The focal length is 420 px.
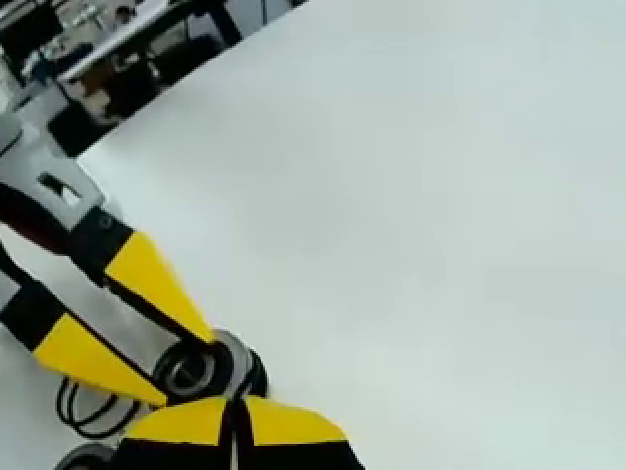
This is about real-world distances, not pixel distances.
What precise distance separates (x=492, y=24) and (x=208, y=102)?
30.1 cm

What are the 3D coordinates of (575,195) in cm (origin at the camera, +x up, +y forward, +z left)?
(1.2, 14.2, -10.5)

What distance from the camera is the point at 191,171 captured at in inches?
12.30

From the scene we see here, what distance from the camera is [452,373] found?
0.122 m

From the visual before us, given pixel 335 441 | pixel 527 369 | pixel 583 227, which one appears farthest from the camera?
pixel 583 227

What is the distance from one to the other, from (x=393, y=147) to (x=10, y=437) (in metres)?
0.269

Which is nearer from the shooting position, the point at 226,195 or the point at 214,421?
the point at 214,421

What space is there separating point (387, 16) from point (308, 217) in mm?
282

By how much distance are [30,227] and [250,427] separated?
14.4 cm

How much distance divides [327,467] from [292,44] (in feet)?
1.524

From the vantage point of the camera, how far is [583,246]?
127mm

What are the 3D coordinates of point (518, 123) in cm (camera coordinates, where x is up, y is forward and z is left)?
(5.0, 18.5, -10.3)

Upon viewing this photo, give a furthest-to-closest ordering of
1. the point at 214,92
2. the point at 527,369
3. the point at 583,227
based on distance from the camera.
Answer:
the point at 214,92 > the point at 583,227 > the point at 527,369

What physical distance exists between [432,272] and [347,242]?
0.045m

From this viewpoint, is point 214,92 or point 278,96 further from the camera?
point 214,92

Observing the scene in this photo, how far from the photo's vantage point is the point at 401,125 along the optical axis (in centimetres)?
23.0

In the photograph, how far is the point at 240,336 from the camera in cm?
17.1

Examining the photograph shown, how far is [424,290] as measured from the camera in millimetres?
149

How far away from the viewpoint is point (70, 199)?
15.0 centimetres

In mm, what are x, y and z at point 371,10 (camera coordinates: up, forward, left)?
(246, 422, -75)

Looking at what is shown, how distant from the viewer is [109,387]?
125 mm

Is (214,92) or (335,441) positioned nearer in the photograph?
(335,441)

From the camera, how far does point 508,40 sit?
0.242 metres
